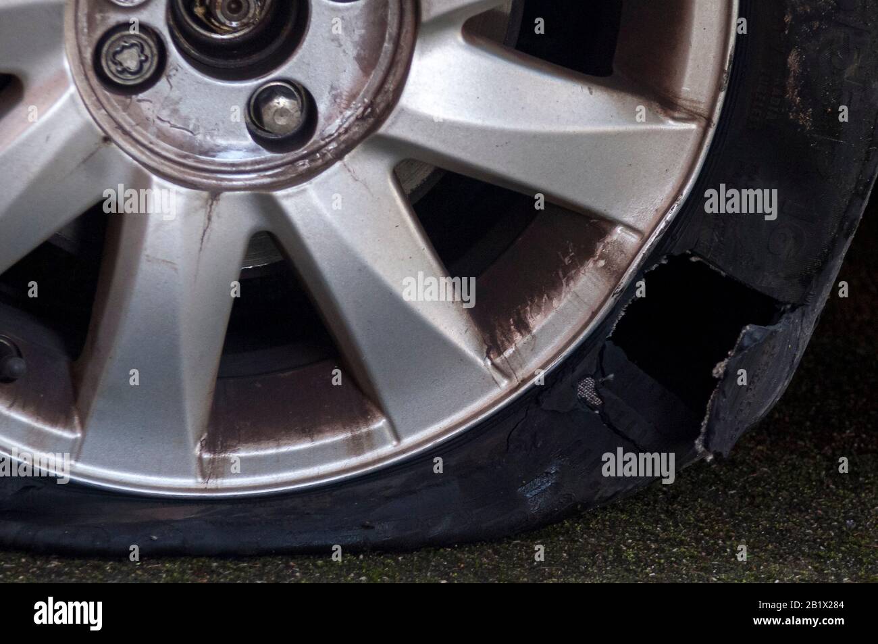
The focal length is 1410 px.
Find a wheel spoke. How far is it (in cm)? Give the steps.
Position in the image: (539, 129)
Edges: (404, 90), (684, 174)
Size in pixels = sqrt((684 - 404)^2 + (174 - 90)^2) = 292 px
Actual size ≈ 13.3 cm
Depth = focal length * actual size / size in pixels = 1410 * 13.3 / 292 = 64.2 cm
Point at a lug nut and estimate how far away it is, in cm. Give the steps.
Position in the image: (130, 57)
Edges: (97, 66), (163, 49)
Size in pixels = sqrt((163 - 97)^2 + (66 - 49)^2) = 68 px
Actual size ≈ 2.9 cm
Depth = focal length * actual size / size in pixels = 1410 * 2.9 / 68 = 60.1 cm
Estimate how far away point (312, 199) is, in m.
0.635
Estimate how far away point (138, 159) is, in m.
0.621
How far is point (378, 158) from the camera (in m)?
0.636
